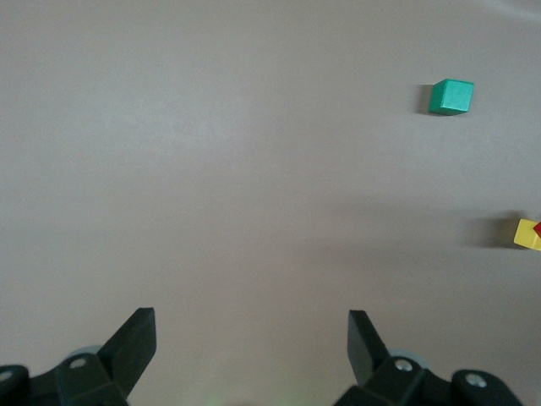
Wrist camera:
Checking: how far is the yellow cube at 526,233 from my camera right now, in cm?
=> 61.5 centimeters.
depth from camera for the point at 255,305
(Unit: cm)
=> 66.4 centimeters.
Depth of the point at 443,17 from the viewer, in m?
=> 0.584 meters.
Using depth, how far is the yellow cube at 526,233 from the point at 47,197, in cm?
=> 93.0 centimeters.
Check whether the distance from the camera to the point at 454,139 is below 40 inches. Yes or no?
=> Yes.
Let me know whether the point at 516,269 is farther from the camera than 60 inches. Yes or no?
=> No.
